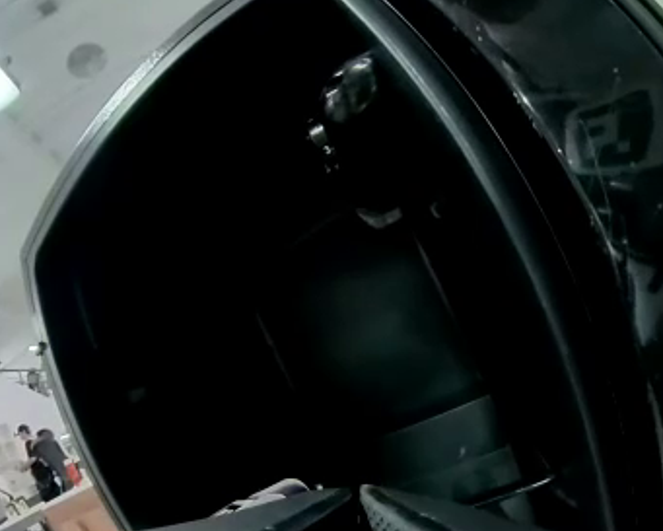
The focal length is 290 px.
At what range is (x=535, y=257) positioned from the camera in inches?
3.56

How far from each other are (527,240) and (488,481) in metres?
0.401

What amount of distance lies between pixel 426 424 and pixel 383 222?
0.284m

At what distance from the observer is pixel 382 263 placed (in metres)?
0.420

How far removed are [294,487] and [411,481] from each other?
280mm

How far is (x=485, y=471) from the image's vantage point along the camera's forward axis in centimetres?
31.0

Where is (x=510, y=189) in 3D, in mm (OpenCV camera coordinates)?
(62, -29, 95)

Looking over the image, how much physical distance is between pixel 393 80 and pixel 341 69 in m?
0.049

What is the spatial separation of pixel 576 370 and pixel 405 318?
318 millimetres

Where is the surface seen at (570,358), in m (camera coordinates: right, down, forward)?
(0.085, 0.029, 0.082)

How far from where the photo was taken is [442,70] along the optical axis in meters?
0.108

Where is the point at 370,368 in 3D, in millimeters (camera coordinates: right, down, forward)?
(56, 148, 404)

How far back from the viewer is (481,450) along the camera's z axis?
32.2 centimetres

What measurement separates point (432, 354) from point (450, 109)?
338 mm

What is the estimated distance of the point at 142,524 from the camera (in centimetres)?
16.7

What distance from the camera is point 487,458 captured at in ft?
1.036

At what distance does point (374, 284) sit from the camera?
420mm

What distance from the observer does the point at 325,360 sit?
43.0 centimetres
